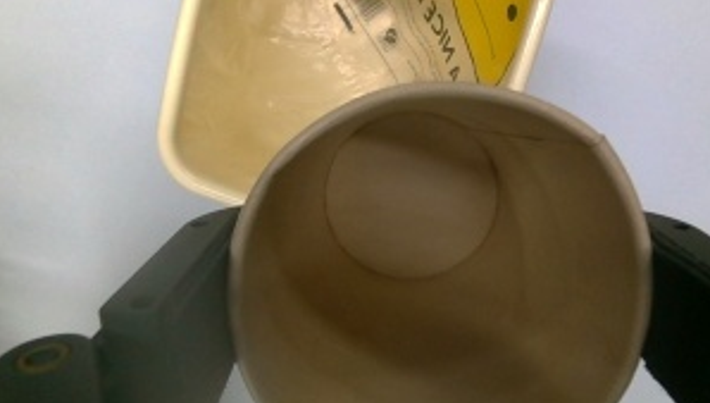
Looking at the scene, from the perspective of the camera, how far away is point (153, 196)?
406 mm

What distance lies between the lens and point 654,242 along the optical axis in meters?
0.083

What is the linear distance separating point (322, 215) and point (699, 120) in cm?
35.8

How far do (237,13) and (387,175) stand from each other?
20.1 centimetres

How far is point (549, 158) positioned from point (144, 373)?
0.077 meters

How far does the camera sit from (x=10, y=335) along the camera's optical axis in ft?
1.422

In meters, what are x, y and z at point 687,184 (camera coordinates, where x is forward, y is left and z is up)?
(0.395, -0.264, 0.013)

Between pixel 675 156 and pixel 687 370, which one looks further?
pixel 675 156

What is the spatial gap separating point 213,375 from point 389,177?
0.099 meters

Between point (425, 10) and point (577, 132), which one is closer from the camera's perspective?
point (577, 132)

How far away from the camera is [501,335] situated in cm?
12.5

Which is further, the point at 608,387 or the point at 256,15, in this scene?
the point at 256,15

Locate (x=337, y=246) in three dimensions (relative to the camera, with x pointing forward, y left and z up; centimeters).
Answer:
(17.1, 0.6, -1.5)

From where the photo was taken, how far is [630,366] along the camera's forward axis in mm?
81

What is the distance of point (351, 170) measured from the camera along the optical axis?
6.58 inches

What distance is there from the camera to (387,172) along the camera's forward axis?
16.7 centimetres

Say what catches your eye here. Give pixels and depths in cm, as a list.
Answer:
- brown paper cup (441, 289): 16.5 cm

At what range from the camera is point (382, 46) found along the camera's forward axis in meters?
0.365
